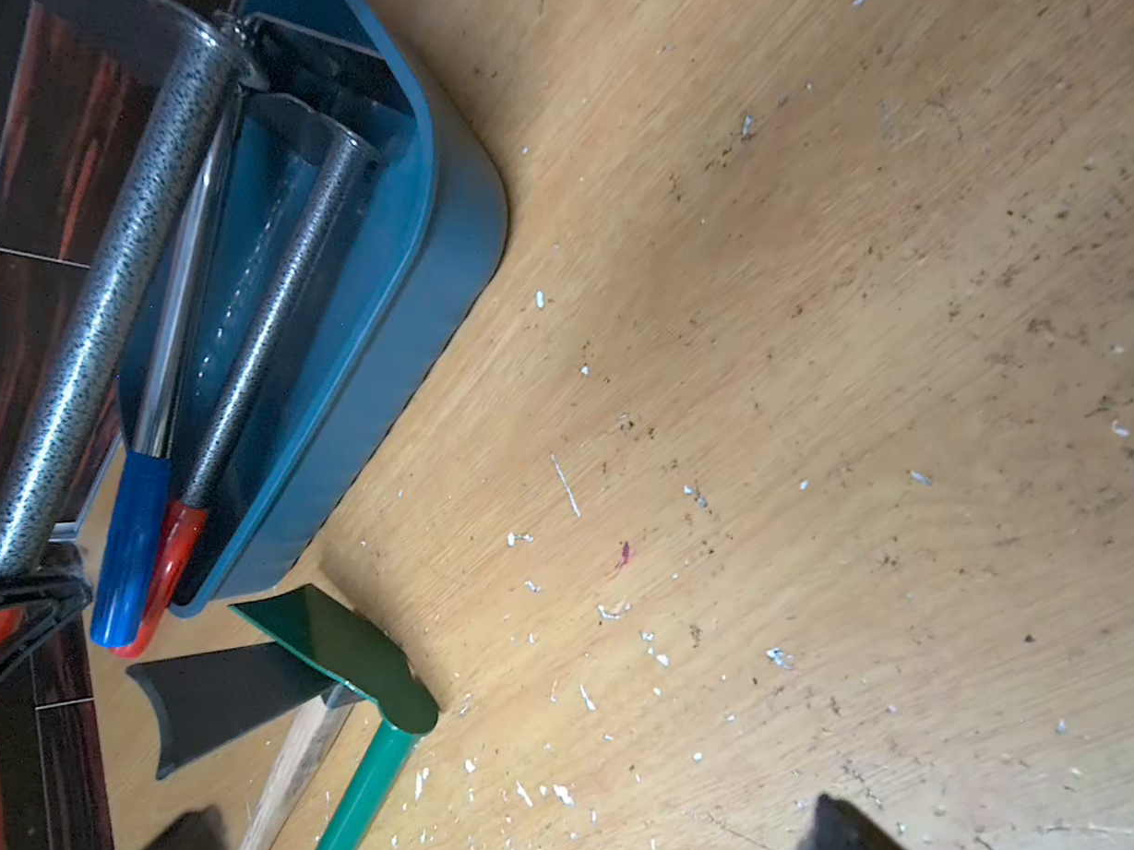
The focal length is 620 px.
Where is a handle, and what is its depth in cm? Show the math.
Pixel: (135, 528)
Edges: (112, 647), (150, 456)
Size in the image = √((150 − 112)² + (647 − 456)²) = 195 px
True size ≈ 11.1 cm
Distance = focal length × true size / size in the image = 620 × 11.1 / 195 = 35.3 cm
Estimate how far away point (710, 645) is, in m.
0.244
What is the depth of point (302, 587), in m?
0.409
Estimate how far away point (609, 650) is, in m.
0.274
